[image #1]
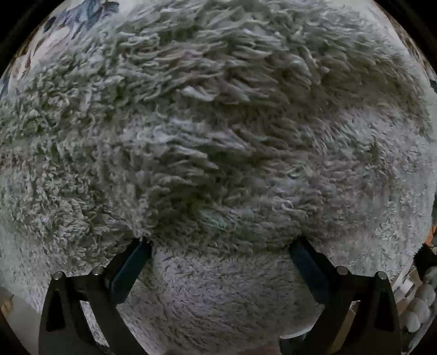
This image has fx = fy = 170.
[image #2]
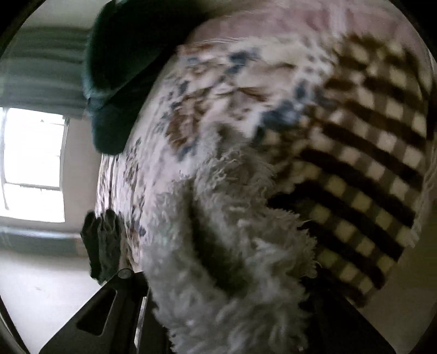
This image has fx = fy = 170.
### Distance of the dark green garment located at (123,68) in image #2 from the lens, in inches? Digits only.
15.2

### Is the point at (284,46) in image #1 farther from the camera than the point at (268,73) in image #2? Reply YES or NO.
NO

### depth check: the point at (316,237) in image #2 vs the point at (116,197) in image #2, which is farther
point at (116,197) in image #2

